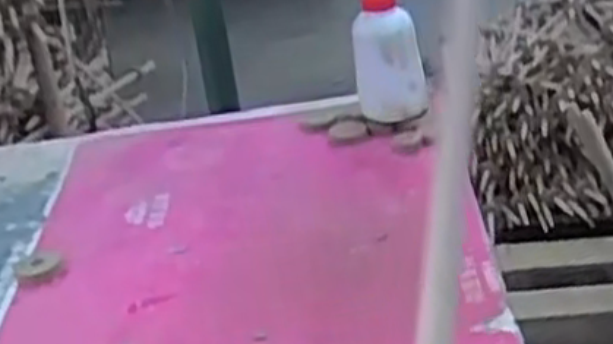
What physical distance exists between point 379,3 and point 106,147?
0.30 meters

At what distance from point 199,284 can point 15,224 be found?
211 millimetres

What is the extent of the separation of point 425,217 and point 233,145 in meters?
0.24

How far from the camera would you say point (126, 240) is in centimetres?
85.0

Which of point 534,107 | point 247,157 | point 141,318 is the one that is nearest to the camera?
point 141,318

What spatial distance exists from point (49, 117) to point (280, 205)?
42.70 inches

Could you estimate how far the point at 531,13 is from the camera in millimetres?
2155

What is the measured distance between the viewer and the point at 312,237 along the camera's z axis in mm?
790

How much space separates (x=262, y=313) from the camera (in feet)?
2.36

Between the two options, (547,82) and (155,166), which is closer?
(155,166)

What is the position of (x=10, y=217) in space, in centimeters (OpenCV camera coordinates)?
(-24.9, 3.9, 91.3)

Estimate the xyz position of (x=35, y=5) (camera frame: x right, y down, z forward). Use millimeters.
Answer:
(-395, -245, 1587)

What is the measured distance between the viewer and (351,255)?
0.76 m

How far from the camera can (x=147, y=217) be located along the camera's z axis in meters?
0.88

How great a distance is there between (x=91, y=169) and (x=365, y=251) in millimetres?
312

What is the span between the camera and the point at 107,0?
9.013 feet

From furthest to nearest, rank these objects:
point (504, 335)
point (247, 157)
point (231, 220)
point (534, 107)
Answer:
point (534, 107), point (247, 157), point (231, 220), point (504, 335)

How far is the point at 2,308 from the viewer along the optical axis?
0.78 m

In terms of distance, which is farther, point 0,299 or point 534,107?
point 534,107

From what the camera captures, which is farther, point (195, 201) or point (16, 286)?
point (195, 201)

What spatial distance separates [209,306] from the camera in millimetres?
740

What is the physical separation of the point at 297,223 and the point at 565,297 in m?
0.90

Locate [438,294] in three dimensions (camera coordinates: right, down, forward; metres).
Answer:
(0.035, 0.032, 0.272)
